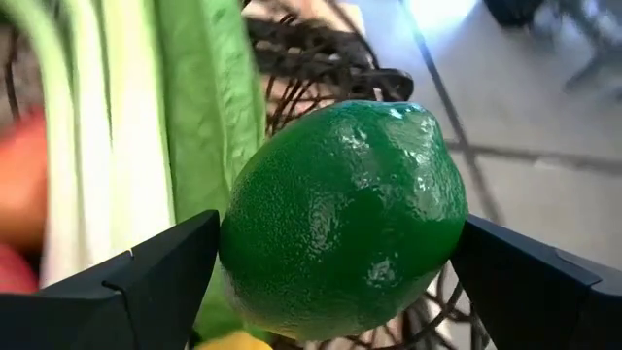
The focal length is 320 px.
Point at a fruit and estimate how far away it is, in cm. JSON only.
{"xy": [344, 220], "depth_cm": 7.7}
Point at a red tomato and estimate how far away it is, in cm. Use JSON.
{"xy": [17, 286], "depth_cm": 12.1}
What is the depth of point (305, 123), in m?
0.087
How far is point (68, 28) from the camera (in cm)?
13.4
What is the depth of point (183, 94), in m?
0.139
